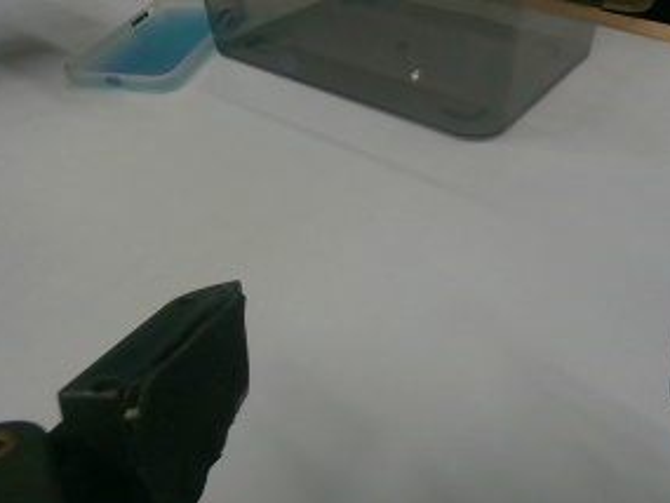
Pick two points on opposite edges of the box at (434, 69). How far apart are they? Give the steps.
True size ≈ 20.0 cm
Endpoints: (264, 69), (572, 69)
Apparent size = 572 - 264 = 308 px
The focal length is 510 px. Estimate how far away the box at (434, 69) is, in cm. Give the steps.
Distance = focal length · true size / apparent size = 510 · 20.0 / 308 = 33.1 cm
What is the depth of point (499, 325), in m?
0.19
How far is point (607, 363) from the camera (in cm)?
18.0
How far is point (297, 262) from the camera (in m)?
0.21
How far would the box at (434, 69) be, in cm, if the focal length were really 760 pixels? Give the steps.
Distance = focal length · true size / apparent size = 760 · 20.0 / 308 = 49.4 cm
